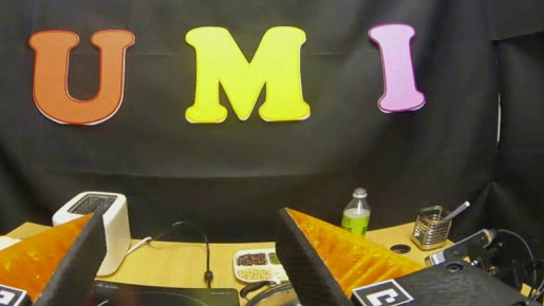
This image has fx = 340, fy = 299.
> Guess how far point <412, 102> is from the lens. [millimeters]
Approximately 957 millimeters.
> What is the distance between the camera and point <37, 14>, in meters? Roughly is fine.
Approximately 0.72 meters.
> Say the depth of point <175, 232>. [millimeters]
Approximately 913 millimeters.
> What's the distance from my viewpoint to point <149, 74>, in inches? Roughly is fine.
Approximately 33 inches.
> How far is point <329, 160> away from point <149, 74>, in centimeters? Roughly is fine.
Approximately 57 centimeters.
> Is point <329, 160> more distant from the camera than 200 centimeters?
No.
